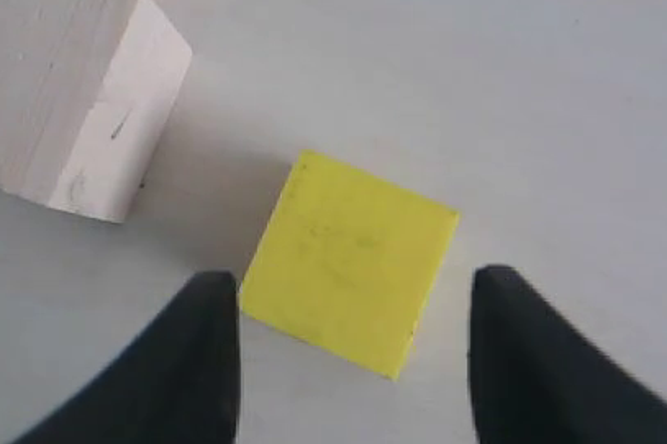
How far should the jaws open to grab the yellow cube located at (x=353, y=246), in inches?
2 in
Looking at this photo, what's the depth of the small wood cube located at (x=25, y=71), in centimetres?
27 cm
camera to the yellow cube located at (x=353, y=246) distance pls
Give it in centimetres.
27 cm
